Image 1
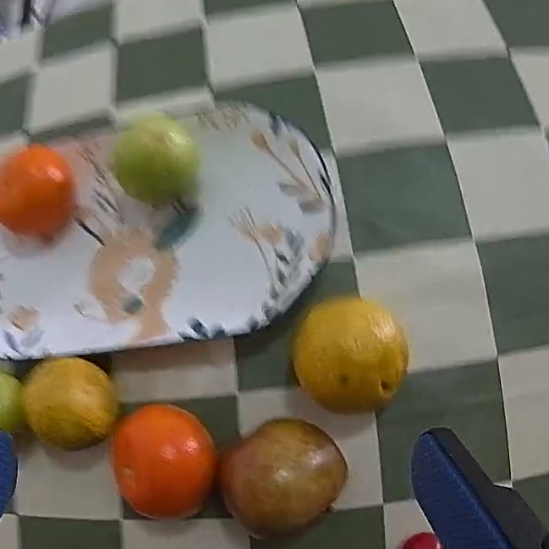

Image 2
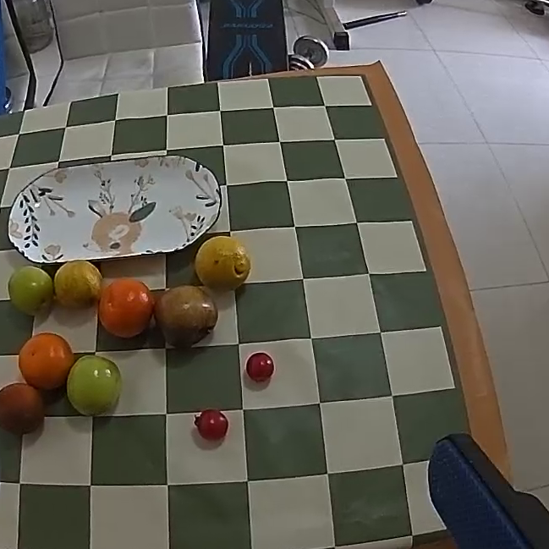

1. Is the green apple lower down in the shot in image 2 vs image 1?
Yes
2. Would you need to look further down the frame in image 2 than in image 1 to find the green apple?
Yes
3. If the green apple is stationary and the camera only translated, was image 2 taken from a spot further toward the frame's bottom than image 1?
No
